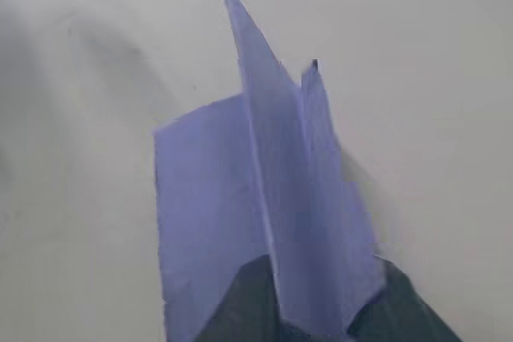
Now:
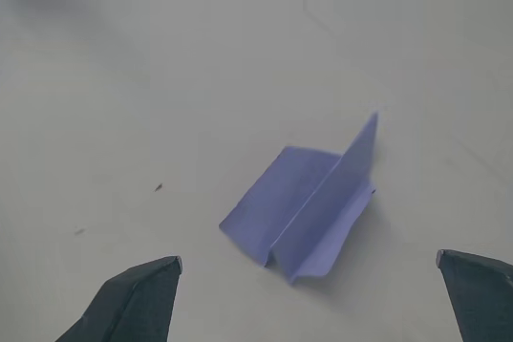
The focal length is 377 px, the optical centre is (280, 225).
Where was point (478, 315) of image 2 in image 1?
on the gripper
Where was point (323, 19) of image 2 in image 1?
out of view
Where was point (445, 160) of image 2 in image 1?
out of view
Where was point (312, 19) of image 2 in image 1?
out of view
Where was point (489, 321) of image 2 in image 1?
on the gripper
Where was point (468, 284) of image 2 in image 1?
on the gripper
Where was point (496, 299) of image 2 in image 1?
on the gripper
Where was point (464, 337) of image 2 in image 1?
on the gripper
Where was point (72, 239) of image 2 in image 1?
out of view
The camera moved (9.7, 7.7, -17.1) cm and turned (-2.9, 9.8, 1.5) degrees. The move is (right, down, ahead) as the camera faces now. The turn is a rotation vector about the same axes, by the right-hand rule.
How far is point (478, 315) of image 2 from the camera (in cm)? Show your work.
Match in image 1: it moves with the camera, so can't triangulate
Depth ≈ 8.5 cm
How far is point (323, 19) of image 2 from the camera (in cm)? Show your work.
Match in image 1: out of view, so can't triangulate
Depth ≈ 33.8 cm
